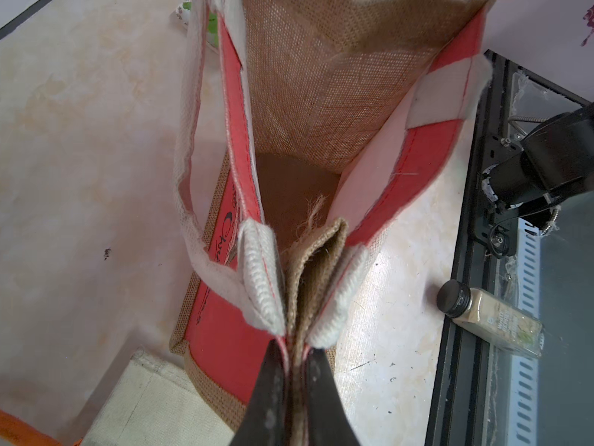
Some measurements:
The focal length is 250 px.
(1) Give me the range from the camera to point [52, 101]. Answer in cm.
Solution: It's about 31.4 cm away.
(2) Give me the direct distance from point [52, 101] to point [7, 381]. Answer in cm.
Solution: I get 30.6 cm.
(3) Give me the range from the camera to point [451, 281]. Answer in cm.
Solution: I'd estimate 32.9 cm.
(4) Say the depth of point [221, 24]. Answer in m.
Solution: Estimated at 0.118 m.
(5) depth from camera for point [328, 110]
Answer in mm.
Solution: I'd estimate 221 mm.
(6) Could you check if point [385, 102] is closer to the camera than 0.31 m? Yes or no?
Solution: yes
